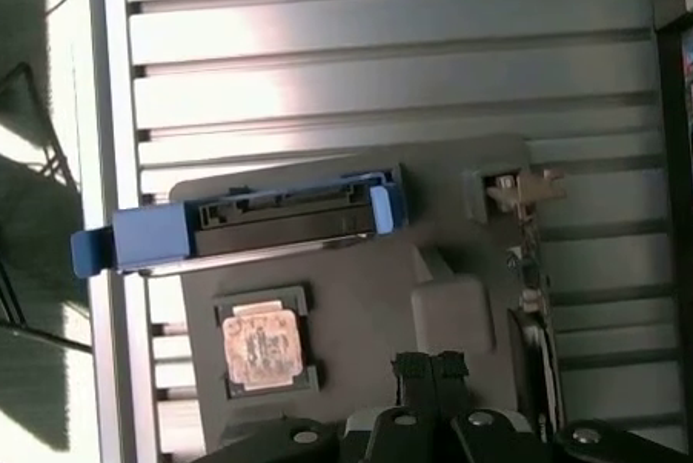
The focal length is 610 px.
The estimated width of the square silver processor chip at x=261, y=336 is 4.4 cm.
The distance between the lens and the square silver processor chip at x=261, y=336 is 34.8 cm.
